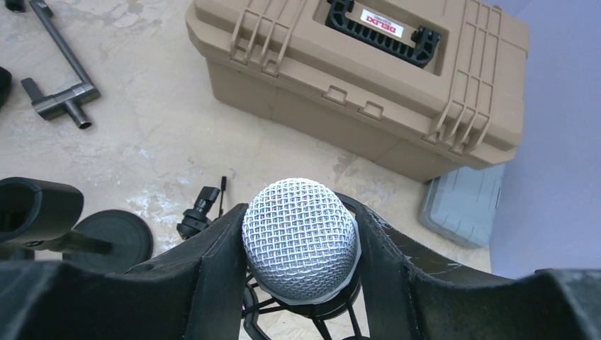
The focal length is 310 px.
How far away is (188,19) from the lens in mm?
351

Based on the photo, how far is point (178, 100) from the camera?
1.690ft

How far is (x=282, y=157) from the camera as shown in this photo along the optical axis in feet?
1.728

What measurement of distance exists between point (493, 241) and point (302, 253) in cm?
61.6

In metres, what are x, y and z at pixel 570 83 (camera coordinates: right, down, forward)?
(0.432, -0.149, 0.497)

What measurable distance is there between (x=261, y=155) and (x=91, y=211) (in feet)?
0.858

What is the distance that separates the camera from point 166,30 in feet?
1.806

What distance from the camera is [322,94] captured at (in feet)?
1.222

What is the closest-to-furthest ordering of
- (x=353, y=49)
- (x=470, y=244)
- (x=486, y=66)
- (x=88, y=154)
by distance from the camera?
(x=353, y=49) < (x=486, y=66) < (x=88, y=154) < (x=470, y=244)

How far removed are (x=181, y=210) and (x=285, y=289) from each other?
0.397m

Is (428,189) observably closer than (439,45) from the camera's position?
No

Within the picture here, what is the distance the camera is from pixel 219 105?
530mm

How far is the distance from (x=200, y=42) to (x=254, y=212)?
1.014 ft

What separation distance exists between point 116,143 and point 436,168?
1.663ft

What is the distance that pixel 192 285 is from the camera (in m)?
0.067

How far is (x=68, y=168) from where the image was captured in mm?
447

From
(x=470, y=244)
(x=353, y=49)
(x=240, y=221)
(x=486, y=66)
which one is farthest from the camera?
(x=470, y=244)

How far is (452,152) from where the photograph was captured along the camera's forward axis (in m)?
0.398

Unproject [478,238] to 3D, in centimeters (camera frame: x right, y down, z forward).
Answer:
(28.9, 10.7, 51.2)

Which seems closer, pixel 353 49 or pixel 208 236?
pixel 208 236

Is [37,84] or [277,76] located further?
[37,84]

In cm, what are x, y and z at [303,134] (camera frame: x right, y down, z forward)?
(-0.4, -7.0, 54.7)

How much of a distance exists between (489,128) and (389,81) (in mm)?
135
